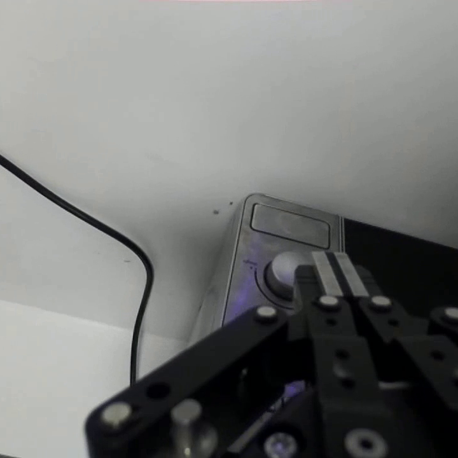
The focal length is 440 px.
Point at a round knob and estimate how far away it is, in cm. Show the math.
Pixel: (283, 271)
Endpoints: (273, 294), (294, 252)
Size in the image = sqrt((294 - 273)**2 + (294 - 252)**2) = 47 px
True size ~ 3.2 cm
Depth = focal length * true size / size in the image = 440 * 3.2 / 47 = 30.0 cm
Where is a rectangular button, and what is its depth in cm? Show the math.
Pixel: (291, 226)
Endpoints: (252, 215), (327, 236)
Size in the image = sqrt((327 - 252)**2 + (236 - 215)**2) = 78 px
True size ~ 5.7 cm
Depth = focal length * true size / size in the image = 440 * 5.7 / 78 = 32.2 cm
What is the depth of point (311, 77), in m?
0.270
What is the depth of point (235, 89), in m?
0.283
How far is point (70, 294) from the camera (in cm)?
50.8
